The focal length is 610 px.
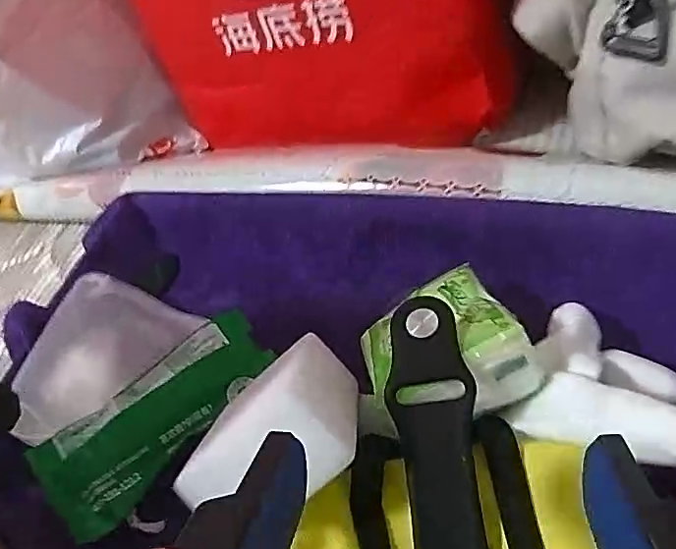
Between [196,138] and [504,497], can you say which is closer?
[504,497]

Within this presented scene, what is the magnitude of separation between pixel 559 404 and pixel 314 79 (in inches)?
9.72

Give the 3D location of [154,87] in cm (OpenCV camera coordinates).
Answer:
(-14.2, -13.9, 42.9)

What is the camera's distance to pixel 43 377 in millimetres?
278

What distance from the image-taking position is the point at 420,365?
18.5 centimetres

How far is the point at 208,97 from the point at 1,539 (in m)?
0.30

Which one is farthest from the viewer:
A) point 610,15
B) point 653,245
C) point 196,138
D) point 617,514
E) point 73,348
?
point 196,138

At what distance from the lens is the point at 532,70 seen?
1.127 feet

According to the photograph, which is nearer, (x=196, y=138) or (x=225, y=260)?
(x=225, y=260)

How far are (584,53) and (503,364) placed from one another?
6.72 inches

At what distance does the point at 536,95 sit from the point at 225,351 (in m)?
0.23

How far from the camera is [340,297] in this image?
0.29m

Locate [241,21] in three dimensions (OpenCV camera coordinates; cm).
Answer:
(-6.2, -15.0, 33.6)

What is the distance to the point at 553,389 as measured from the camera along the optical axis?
179 millimetres

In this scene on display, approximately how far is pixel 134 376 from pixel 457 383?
0.538ft

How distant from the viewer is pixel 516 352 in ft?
0.59

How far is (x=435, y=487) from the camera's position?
0.17 m

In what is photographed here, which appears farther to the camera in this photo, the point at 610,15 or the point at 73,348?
the point at 73,348

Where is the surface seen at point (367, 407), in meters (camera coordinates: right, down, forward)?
(0.009, 0.043, 0.195)

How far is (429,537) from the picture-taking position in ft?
0.54

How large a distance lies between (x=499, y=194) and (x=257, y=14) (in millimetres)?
179

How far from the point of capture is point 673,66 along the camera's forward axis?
225 mm

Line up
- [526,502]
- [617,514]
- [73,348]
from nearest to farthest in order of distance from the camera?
1. [617,514]
2. [526,502]
3. [73,348]
